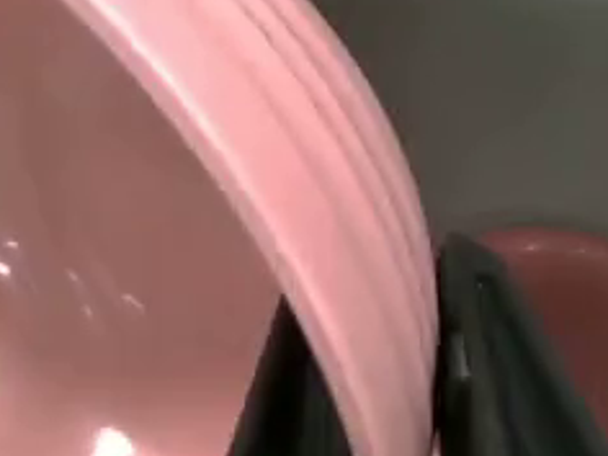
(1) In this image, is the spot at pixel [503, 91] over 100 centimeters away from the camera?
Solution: no
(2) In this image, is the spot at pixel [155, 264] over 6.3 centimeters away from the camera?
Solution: yes
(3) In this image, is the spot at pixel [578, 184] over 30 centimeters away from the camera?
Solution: yes
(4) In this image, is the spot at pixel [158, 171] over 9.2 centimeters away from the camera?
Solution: yes
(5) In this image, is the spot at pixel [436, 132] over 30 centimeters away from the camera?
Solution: yes
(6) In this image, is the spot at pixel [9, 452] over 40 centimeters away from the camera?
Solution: no
